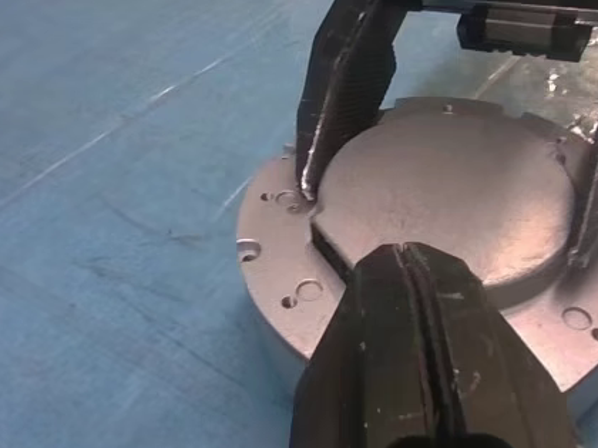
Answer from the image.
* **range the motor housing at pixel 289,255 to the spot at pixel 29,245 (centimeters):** 10.3
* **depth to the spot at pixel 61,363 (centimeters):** 15.3
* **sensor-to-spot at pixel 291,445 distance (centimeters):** 6.1
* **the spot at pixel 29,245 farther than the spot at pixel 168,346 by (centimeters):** 3.2
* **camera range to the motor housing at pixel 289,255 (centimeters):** 12.4
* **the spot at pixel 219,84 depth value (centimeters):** 24.0
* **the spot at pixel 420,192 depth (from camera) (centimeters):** 12.3
